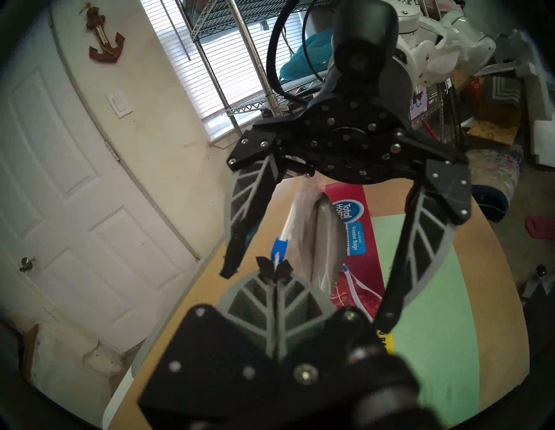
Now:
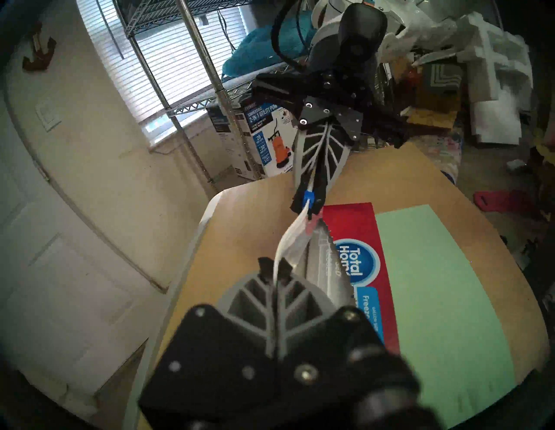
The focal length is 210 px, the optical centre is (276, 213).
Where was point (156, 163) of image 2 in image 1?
[214, 156]
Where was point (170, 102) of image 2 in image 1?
[230, 102]
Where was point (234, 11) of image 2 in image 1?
[294, 16]
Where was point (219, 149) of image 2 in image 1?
hidden
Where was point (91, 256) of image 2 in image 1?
[149, 229]
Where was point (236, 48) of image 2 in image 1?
[294, 52]
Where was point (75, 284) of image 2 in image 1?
[131, 251]
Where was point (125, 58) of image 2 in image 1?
[191, 60]
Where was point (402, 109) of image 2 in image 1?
[464, 120]
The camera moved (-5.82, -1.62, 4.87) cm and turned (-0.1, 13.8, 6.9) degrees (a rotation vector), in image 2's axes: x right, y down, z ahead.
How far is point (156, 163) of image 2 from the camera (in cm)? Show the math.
In image 1: (214, 156)
Lens distortion: too large to triangulate
Depth: about 91.2 cm
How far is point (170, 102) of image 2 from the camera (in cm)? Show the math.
In image 1: (230, 102)
Lens distortion: too large to triangulate
Depth: about 97.0 cm
